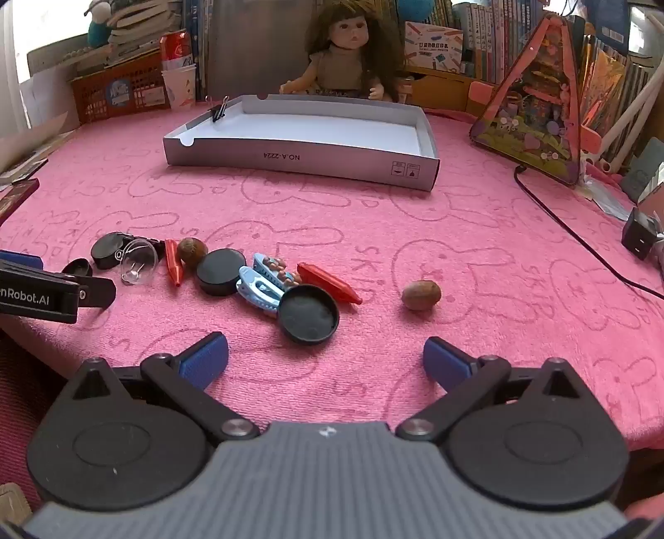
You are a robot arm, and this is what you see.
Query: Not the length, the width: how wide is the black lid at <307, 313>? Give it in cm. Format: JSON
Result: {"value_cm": 3}
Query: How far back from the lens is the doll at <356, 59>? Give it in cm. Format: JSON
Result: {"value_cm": 45}
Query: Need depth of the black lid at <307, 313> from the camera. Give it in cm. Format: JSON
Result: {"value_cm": 17}
